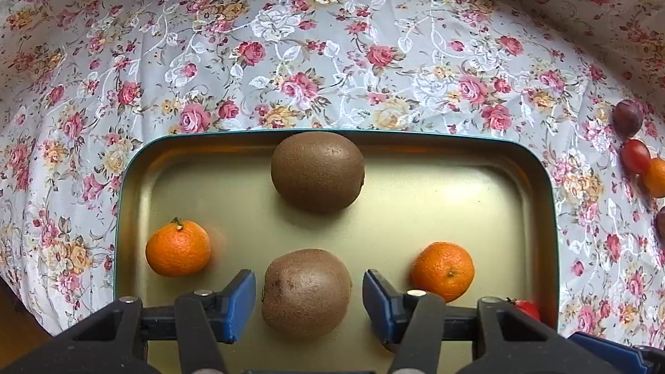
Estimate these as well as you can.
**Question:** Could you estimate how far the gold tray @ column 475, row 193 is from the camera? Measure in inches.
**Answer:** 9.4 inches

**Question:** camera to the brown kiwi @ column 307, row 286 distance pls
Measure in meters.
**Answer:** 0.190 meters

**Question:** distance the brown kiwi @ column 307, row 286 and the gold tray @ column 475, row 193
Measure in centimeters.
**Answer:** 14.7 centimeters

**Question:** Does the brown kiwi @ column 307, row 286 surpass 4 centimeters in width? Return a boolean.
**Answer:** true

